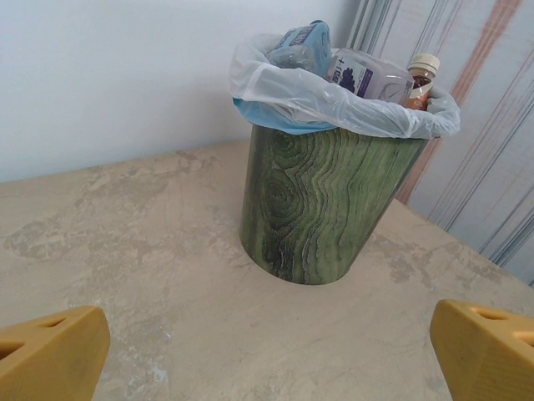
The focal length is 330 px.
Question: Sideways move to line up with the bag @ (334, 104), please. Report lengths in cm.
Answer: right: 6.0

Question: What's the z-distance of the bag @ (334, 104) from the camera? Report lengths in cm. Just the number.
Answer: 28.7

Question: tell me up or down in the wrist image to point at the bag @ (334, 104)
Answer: up

